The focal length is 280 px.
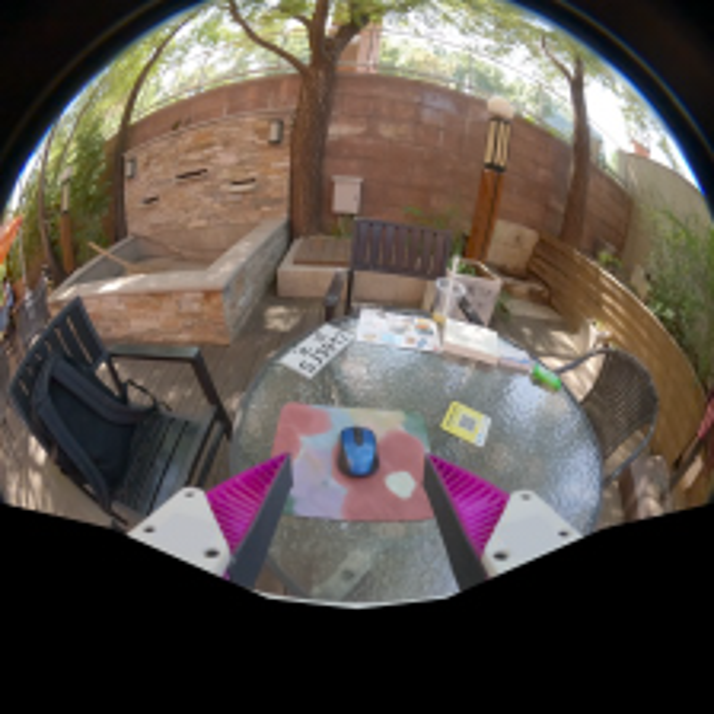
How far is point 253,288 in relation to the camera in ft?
6.81

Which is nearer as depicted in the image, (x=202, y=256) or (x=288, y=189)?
(x=288, y=189)

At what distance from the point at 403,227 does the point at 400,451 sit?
1090 mm

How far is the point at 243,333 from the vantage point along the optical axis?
1866mm

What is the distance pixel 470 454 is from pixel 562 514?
235mm

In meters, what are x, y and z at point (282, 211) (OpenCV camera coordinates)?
(-0.861, -1.648, 2.810)

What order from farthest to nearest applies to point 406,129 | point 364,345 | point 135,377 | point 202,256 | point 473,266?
point 202,256, point 406,129, point 473,266, point 135,377, point 364,345

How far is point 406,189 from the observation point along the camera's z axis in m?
2.90

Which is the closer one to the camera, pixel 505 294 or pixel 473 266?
pixel 473 266

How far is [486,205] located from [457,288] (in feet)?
5.80

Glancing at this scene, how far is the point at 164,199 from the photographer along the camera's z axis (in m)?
2.48

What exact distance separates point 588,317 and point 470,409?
2.92 meters

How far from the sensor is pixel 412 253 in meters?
1.27

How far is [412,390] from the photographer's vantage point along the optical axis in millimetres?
549

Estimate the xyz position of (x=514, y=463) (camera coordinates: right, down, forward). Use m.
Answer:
(0.286, 0.196, 0.421)

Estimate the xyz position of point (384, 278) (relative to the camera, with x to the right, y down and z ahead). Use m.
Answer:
(0.228, -0.659, 2.317)

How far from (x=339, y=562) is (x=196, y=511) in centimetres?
29.3

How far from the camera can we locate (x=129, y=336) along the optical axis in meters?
1.65

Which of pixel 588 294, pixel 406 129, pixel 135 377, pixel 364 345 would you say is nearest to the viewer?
pixel 364 345

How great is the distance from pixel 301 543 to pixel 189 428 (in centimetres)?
63.5

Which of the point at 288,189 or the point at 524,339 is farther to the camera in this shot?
the point at 288,189

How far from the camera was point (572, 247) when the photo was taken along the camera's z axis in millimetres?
2476

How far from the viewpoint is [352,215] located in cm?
302.3
